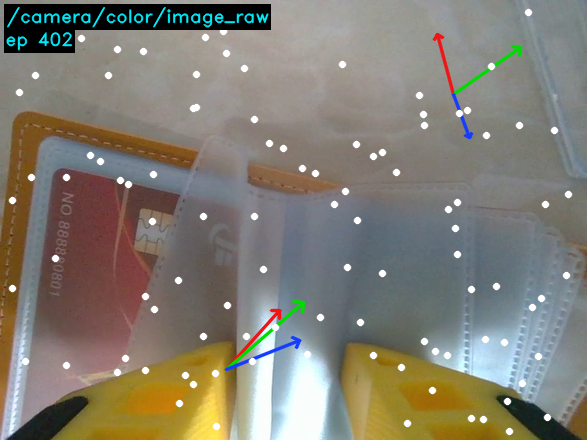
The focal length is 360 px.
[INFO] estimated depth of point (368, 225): 8.1 centimetres.
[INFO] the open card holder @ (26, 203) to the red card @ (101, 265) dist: 2.6 centimetres.
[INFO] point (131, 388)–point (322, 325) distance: 4.1 centimetres.
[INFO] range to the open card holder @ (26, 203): 9.3 centimetres.
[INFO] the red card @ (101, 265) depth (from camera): 9.1 centimetres.
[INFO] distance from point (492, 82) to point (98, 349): 11.7 centimetres.
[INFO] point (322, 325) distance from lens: 8.4 centimetres.
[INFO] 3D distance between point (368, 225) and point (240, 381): 4.8 centimetres.
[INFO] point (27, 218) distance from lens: 9.4 centimetres.
